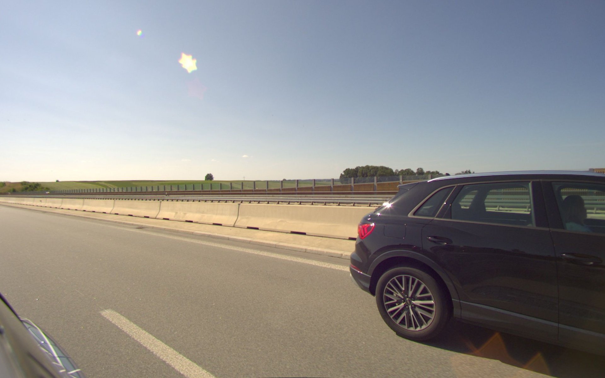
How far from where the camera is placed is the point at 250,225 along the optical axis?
10490mm

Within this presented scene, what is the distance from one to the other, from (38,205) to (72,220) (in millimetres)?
20104

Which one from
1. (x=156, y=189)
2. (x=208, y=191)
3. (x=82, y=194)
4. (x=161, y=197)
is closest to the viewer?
(x=208, y=191)

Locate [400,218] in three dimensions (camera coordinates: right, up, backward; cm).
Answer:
(125, -36, -381)

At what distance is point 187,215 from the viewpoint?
1327 cm

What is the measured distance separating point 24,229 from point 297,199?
699 inches

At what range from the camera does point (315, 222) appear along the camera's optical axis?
147 inches

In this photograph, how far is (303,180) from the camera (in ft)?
16.0

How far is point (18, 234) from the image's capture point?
11956mm

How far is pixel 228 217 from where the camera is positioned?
11.5 m

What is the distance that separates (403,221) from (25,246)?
10651 mm

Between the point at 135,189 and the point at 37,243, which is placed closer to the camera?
the point at 37,243

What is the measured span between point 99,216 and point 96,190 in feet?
184

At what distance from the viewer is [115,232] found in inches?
462

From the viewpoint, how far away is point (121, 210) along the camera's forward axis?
716 inches

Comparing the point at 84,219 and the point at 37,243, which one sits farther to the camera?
the point at 84,219

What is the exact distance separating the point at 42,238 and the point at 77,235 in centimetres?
100

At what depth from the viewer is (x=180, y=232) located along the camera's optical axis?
36.8 feet

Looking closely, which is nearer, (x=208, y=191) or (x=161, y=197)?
(x=208, y=191)

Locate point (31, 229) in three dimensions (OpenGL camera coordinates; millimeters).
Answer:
(-11574, -1754, -13695)

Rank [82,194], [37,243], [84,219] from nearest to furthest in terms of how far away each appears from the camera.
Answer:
[37,243] < [84,219] < [82,194]

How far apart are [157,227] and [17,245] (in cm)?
426

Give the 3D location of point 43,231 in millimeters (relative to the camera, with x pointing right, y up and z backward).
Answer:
(-10242, -1708, -12677)
